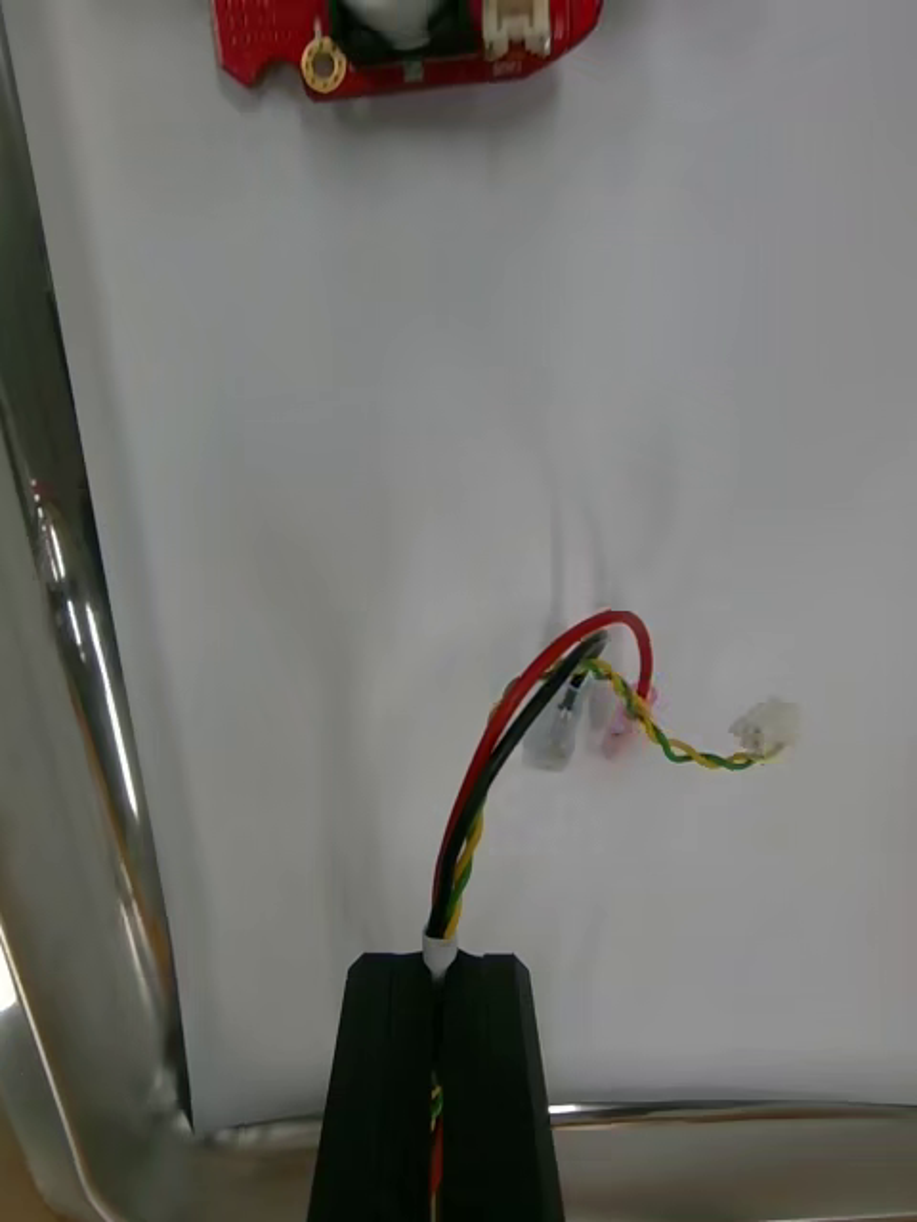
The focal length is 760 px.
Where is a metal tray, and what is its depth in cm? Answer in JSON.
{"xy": [90, 1024], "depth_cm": 14.7}
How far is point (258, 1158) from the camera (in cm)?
17.4
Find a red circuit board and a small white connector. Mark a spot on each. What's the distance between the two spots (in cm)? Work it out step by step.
Red circuit board: at (247, 41), depth: about 10.0 cm
Small white connector: at (768, 728), depth: about 14.7 cm
Difference across the image: about 13.4 cm
Depth difference = 14.7 - 10.0 = 4.7 cm
Distance = sqrt(difference across the image^2 + depth difference^2) = sqrt(13.4^2 + 4.7^2) = 14.2 cm
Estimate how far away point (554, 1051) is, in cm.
17.6
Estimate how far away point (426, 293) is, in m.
0.117
